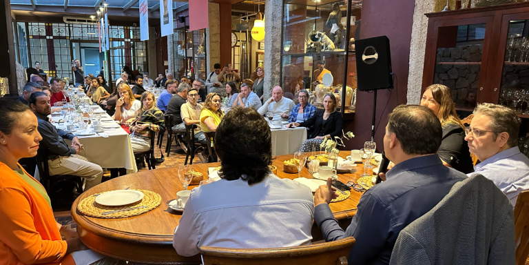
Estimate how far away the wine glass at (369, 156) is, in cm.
262.9
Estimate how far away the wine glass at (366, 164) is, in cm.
256.8
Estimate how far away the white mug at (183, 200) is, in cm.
189.1
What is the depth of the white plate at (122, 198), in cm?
199.0
